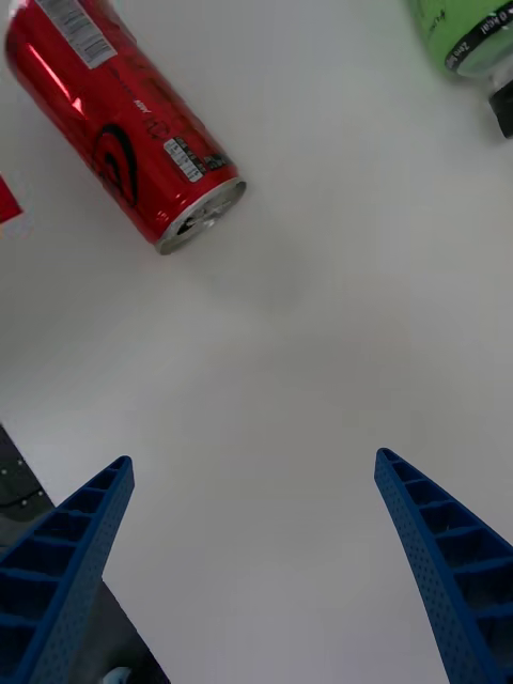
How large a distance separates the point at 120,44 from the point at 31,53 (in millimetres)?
35

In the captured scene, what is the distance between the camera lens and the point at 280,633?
0.785 feet

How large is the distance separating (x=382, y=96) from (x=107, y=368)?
203 millimetres

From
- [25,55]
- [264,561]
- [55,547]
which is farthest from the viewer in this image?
[264,561]

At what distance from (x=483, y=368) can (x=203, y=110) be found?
8.05 inches

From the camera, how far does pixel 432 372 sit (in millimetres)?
231

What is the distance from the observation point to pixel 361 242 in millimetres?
223

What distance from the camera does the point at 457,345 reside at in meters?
0.231

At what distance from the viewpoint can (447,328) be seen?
230 mm

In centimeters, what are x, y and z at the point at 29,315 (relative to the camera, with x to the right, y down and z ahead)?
(-11.7, -1.4, 21.6)

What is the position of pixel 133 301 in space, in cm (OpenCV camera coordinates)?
(-6.4, -2.1, 21.9)

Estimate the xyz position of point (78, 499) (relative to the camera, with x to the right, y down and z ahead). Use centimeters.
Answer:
(-5.3, 4.8, 12.6)

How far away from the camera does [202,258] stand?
219 mm

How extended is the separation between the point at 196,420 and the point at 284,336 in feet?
0.216

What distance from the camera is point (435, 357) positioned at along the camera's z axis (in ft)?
0.757

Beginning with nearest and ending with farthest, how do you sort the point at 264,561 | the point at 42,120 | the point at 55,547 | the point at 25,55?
the point at 55,547, the point at 25,55, the point at 42,120, the point at 264,561

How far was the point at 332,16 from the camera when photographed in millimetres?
213

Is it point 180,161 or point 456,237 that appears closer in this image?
point 180,161

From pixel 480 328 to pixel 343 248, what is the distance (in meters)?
0.089

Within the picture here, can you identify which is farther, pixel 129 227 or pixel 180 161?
pixel 129 227

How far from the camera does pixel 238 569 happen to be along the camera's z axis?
0.770 ft

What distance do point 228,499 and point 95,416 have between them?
8.5 cm

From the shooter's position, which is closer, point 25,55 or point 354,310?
point 25,55
